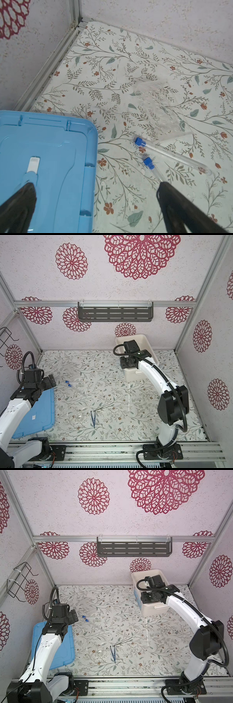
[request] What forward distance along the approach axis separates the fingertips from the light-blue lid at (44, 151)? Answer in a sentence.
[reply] The axial distance from the jaws to the light-blue lid at (44, 151) is 14.8 cm.
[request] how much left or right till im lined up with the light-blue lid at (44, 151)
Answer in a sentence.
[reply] Compared with the fingertips, the light-blue lid at (44, 151) sits off to the side by 10.8 cm left.
